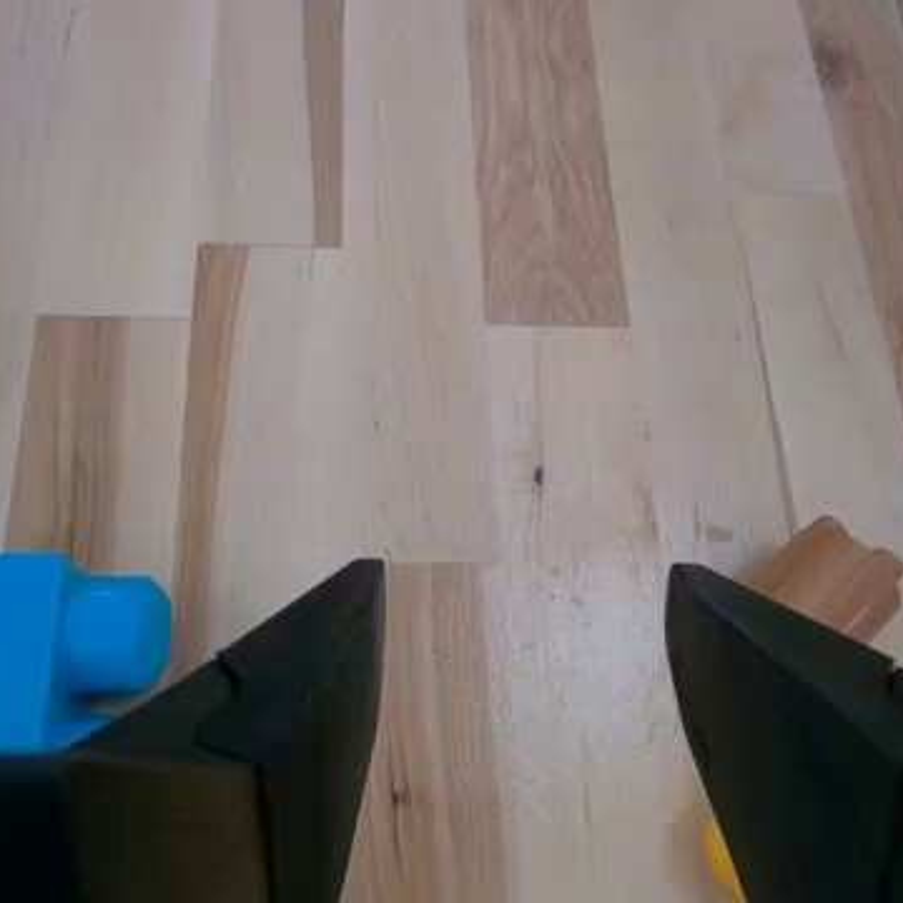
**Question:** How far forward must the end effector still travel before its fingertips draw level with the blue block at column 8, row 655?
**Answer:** 2.0 inches

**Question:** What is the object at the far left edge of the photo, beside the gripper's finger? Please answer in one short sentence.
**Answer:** It is a blue toy block with a rounded stud.

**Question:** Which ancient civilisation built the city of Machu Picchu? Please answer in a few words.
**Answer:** The Inca civilisation

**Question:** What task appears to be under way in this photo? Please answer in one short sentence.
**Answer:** A gripper appears to be positioned to handle small objects on a wooden surface.

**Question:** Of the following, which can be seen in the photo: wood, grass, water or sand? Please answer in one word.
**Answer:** Wood

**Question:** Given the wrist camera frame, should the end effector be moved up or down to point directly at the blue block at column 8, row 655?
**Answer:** Down

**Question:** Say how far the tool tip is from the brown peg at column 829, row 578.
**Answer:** 5.0 inches

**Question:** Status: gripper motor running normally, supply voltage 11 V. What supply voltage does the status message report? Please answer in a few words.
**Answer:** 11 V

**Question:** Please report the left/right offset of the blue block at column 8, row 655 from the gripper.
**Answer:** Left: 4.1 inches

